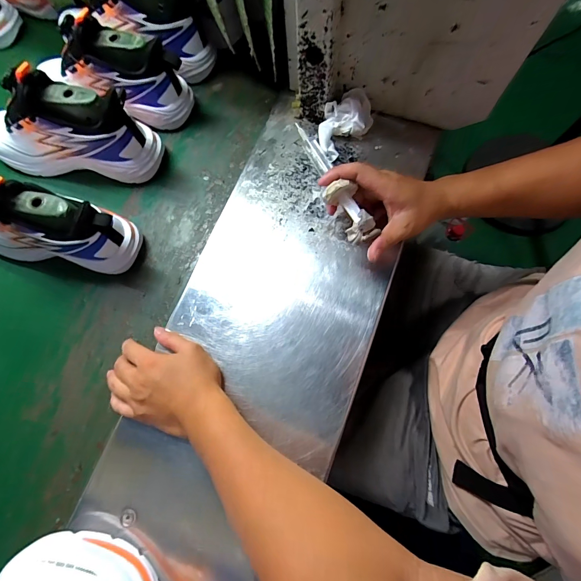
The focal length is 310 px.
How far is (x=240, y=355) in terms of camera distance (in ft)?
1.200

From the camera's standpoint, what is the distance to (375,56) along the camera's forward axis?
36.9 centimetres

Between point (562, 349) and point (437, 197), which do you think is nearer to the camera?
point (562, 349)

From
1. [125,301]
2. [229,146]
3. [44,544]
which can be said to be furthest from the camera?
[229,146]

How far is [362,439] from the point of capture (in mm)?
501

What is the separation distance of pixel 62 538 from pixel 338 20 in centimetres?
58.8

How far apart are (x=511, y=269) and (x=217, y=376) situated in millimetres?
505

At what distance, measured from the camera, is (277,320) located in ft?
1.235

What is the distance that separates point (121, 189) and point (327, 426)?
43.9 cm

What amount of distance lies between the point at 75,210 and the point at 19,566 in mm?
341

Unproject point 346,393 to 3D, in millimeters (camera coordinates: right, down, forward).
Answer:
(63, 115, 350)

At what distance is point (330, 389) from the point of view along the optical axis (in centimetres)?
35.2

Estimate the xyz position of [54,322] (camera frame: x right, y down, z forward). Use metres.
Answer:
(-0.321, 0.044, 0.428)

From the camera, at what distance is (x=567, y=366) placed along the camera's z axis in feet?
0.688

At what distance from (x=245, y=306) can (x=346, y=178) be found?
0.186 metres

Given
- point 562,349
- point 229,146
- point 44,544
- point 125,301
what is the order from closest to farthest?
1. point 562,349
2. point 44,544
3. point 125,301
4. point 229,146

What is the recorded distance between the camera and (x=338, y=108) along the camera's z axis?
0.415 metres

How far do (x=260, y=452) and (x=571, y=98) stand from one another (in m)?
1.401

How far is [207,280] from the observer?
0.397 meters

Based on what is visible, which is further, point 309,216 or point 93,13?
point 93,13

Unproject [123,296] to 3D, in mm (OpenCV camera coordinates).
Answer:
(-227, 8, 428)

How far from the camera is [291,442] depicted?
0.339 meters

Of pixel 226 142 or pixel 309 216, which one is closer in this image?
pixel 309 216
